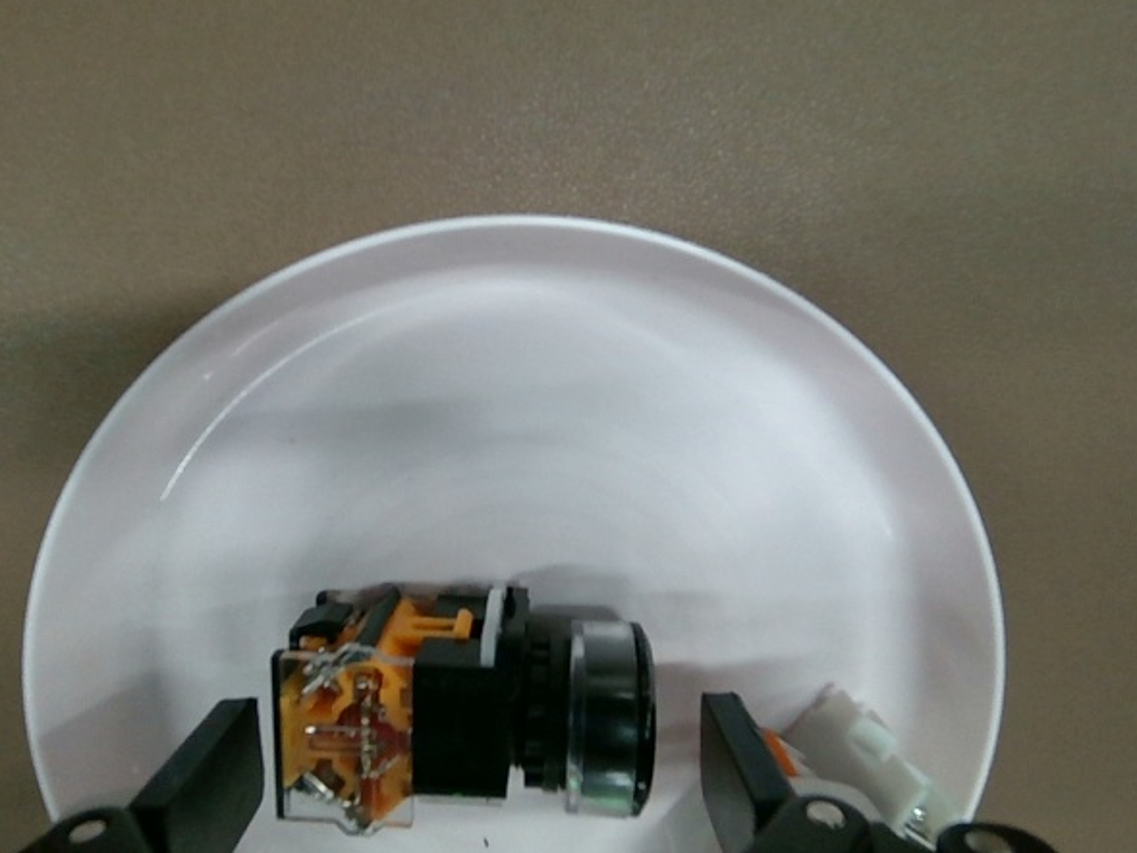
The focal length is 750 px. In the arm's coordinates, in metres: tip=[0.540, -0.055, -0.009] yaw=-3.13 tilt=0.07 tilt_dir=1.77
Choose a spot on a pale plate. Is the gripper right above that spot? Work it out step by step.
Pale plate: pixel (595, 413)
Going straight down, the gripper lands at: (480, 709)
Gap right in the image ≈ 0.024 m
Gap up in the image ≈ 0.066 m
Image right, in the arm's axes = (cos(yaw), sin(yaw)) = (cos(-3.13), sin(-3.13)) = (-1.000, -0.012)
Image up, in the arm's axes = (-sin(yaw), cos(yaw)) = (0.012, -1.000)
Move = gap right * image right + gap up * image up = 0.024 * (-1.000, -0.012) + 0.066 * (0.012, -1.000) = (-0.023, -0.066) m
Goal = tip + move = (0.540, -0.055) + (-0.023, -0.066) = (0.517, -0.121) m
Length of the move = sqrt((-0.023)^2 + (-0.066)^2) = 0.070 m
Lined up (within 0.02 m)? 0.070 >= 0.02, so no
